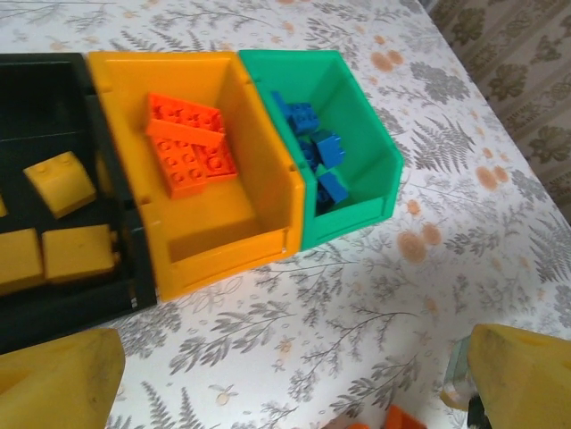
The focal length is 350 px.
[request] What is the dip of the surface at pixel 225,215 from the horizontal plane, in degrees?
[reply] 1°
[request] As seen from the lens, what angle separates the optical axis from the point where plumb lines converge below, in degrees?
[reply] 34°
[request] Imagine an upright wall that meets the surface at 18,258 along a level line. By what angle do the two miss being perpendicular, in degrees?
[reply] 2°
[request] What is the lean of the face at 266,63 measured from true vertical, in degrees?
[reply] 7°
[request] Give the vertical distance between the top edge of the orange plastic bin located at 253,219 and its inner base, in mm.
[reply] 76 millimeters
